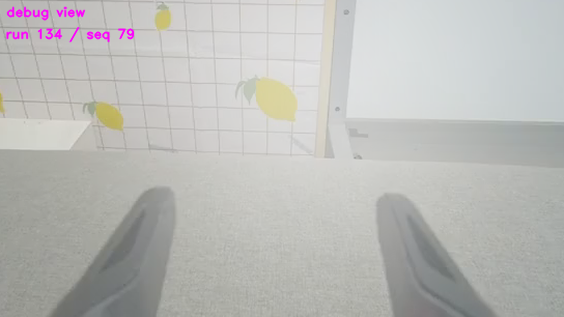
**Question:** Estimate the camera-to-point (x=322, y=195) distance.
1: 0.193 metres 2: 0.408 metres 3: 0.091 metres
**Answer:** 2

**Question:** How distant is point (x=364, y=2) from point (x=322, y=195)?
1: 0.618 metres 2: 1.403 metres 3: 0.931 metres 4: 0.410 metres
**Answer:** 1

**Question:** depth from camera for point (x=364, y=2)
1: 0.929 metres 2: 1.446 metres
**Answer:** 1

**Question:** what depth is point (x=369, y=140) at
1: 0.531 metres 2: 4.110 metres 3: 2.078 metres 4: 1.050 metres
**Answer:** 4

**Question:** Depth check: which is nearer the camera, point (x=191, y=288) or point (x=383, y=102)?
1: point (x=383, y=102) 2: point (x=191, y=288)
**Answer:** 2

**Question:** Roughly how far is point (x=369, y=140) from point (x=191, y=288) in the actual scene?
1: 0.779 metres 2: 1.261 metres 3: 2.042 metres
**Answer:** 1

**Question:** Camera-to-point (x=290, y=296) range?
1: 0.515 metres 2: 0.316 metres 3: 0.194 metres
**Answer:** 2

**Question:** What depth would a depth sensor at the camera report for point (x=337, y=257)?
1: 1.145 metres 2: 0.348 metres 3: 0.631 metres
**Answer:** 2

